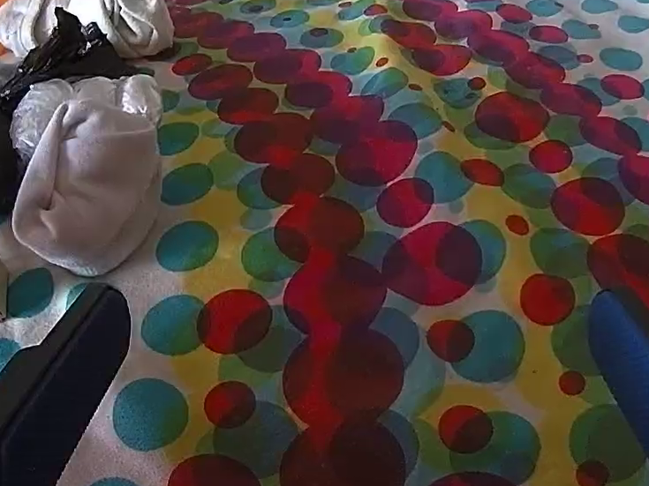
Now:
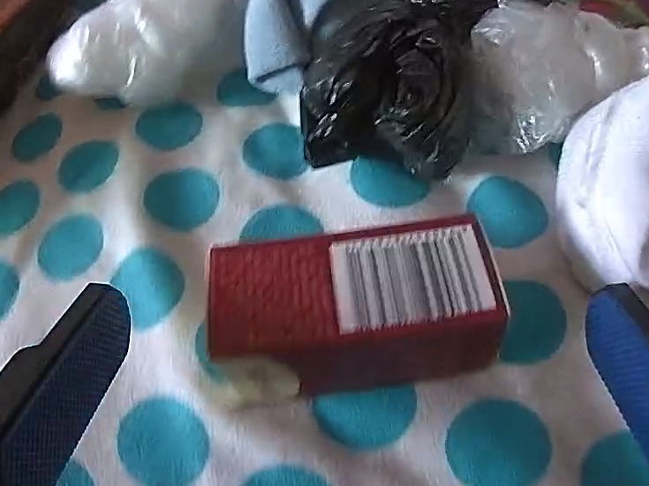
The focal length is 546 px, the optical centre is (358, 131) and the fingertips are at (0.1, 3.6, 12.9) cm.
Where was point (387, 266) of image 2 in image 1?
out of view
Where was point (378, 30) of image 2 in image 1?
out of view
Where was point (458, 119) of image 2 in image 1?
out of view
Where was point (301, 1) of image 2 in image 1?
out of view
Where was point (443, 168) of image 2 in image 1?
[2, 202]
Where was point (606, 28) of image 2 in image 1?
[99, 85]
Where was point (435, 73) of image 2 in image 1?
out of view
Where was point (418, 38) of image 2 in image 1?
out of view
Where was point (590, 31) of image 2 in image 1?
[80, 91]
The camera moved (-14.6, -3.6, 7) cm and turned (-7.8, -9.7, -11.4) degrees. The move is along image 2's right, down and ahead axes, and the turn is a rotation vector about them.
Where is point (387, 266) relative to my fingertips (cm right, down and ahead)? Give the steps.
Same point in image 1: out of view, so can't triangulate
Depth by eye ≈ 11.4 cm
Right of the camera = (x - centre x) × depth / focal length = (387 - 358) × 11.4 / 546 = 0.6 cm
Down from the camera = (y - centre y) × depth / focal length = (266 - 131) × 11.4 / 546 = 2.8 cm
Offset = (right, down, depth) - fingertips = (0.6, 2.8, 11.4) - (0.1, 3.6, 12.9) = (0.5, -0.8, -1.5) cm
Would closing now pinch that exact spot? maybe
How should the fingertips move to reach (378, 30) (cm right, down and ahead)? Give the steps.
Same point in image 1: out of view, so can't triangulate
Depth by eye ≈ 15.4 cm
Right of the camera = (x - centre x) × depth / focal length = (378 - 358) × 15.4 / 546 = 0.6 cm
Down from the camera = (y - centre y) × depth / focal length = (30 - 131) × 15.4 / 546 = -2.8 cm
Offset = (right, down, depth) - fingertips = (0.6, -2.8, 15.4) - (0.1, 3.6, 12.9) = (0.5, -6.4, 2.5) cm
Would closing now pinch that exact spot? no
